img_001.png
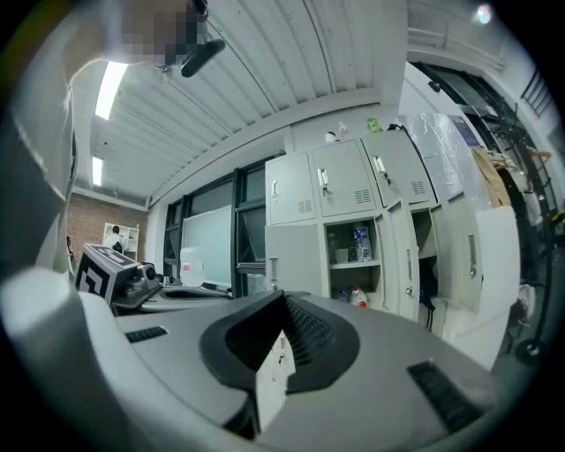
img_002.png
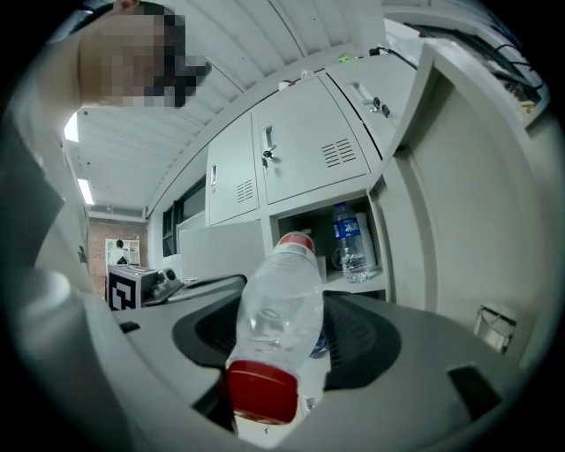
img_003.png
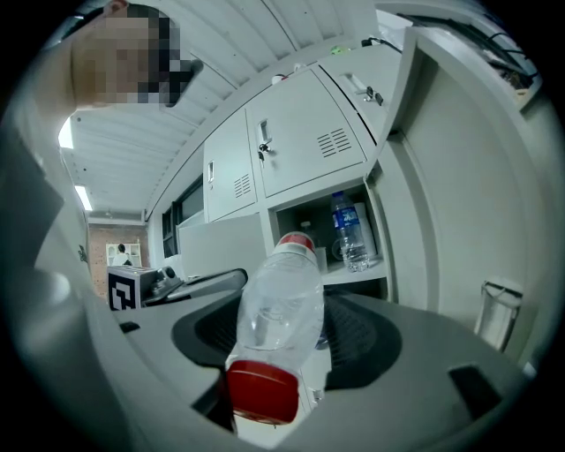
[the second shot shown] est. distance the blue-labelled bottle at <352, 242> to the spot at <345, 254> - 39 mm
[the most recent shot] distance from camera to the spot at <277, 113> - 352 mm
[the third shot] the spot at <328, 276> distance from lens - 331 mm
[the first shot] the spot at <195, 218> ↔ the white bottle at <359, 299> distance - 2951 mm
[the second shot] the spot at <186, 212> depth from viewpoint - 2490 mm
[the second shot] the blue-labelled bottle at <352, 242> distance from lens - 317 mm
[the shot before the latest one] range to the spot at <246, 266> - 344 mm
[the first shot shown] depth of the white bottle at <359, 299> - 560 mm
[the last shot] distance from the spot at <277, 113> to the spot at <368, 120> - 273 mm
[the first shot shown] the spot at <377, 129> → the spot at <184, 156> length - 2831 mm
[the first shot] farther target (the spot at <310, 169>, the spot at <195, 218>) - the spot at <195, 218>
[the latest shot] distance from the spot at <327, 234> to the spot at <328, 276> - 272 mm
